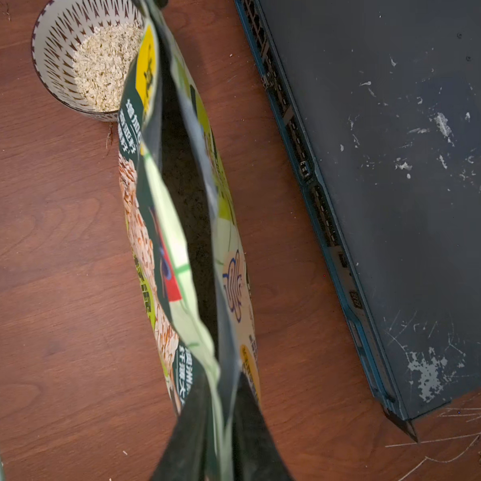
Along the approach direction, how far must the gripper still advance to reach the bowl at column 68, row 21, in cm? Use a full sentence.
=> In the pointing direction, the distance still to close between the jaws and the bowl at column 68, row 21 is 23.4 centimeters.
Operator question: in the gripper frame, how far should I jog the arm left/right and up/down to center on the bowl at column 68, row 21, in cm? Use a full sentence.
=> To center the bowl at column 68, row 21 on the tool axis, the gripper moves 14.5 centimeters to the left and 14.1 centimeters up.
